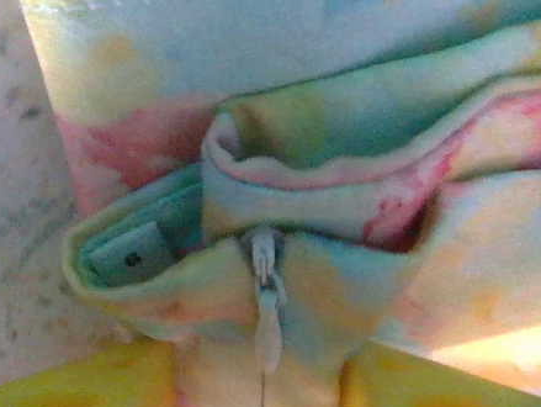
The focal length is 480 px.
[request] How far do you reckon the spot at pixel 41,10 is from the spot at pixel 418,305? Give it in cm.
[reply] approx. 7.4 centimeters
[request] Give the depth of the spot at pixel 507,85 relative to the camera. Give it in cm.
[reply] approx. 7.0 centimeters
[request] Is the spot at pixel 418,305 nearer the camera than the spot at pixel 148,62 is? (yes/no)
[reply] no
